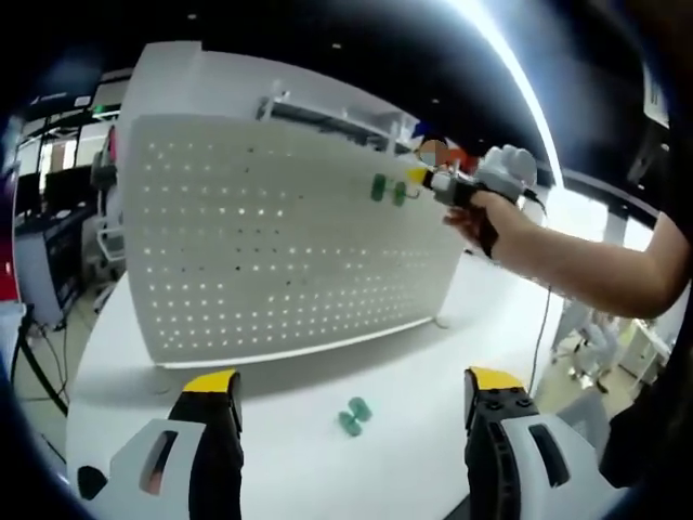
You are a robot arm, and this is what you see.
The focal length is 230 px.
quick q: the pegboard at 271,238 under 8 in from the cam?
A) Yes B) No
B
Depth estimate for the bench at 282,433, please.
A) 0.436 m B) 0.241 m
B
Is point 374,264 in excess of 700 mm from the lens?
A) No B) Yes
A
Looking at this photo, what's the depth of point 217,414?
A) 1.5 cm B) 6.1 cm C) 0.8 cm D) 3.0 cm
B
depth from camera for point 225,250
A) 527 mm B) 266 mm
B
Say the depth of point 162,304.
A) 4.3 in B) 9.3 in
B
